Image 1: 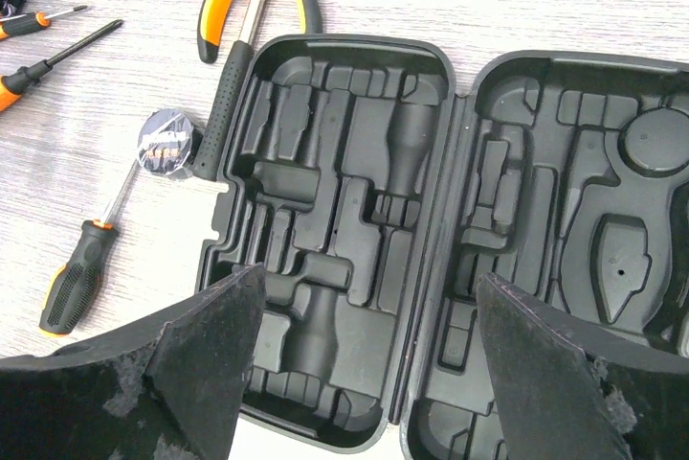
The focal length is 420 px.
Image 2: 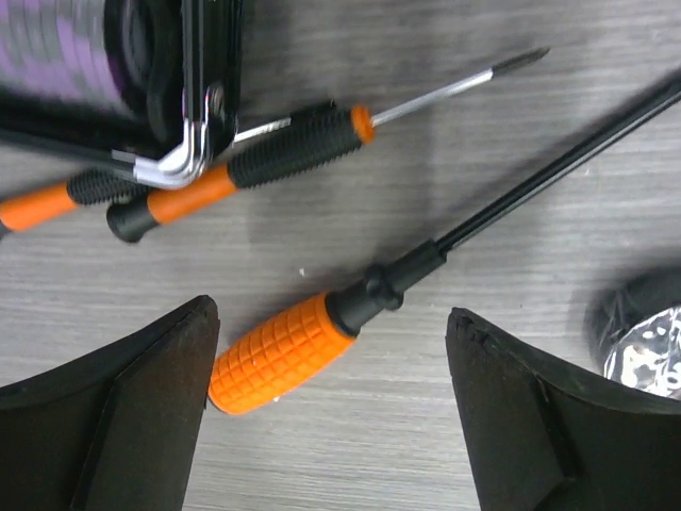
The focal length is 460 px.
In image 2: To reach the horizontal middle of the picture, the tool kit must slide right.
